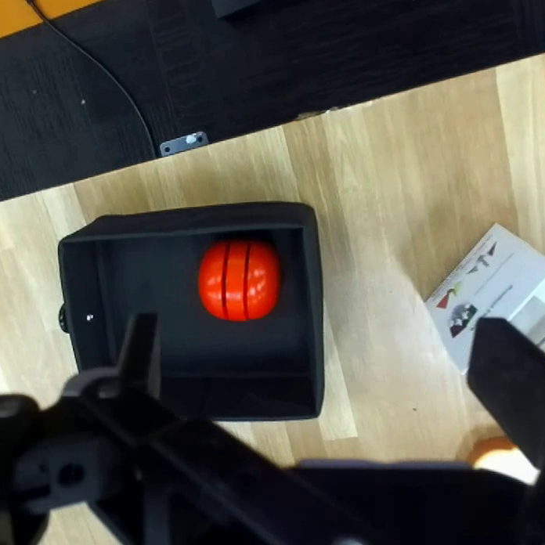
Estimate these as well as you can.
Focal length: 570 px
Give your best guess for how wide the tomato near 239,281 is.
Roughly 2.1 inches.
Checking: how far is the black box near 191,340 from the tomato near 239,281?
Roughly 3.7 inches.
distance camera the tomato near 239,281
Roughly 14.4 inches.
